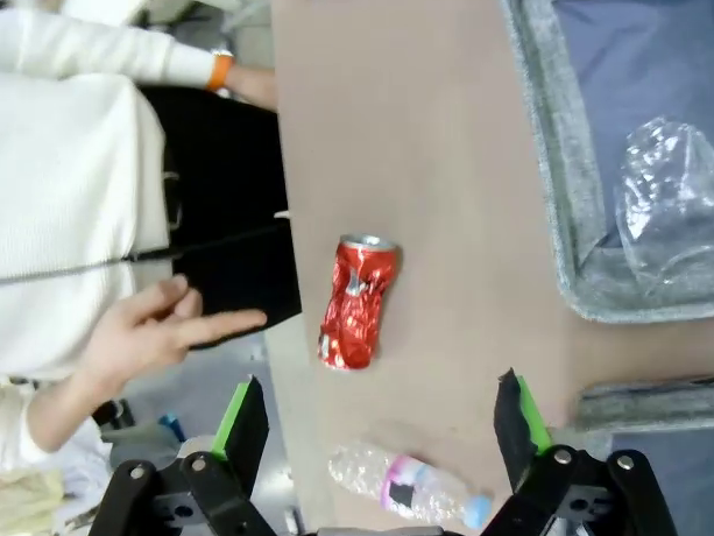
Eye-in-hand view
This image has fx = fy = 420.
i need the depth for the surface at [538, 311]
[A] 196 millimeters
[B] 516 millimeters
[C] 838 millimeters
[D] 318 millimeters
[D]

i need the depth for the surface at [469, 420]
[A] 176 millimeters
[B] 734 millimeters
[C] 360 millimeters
[C]

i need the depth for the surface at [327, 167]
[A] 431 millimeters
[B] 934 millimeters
[A]

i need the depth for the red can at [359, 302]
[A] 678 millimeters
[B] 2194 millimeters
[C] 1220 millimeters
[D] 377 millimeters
[D]

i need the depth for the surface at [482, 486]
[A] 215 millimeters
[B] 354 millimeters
[B]

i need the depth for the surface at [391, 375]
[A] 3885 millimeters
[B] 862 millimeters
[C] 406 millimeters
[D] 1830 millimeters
[C]

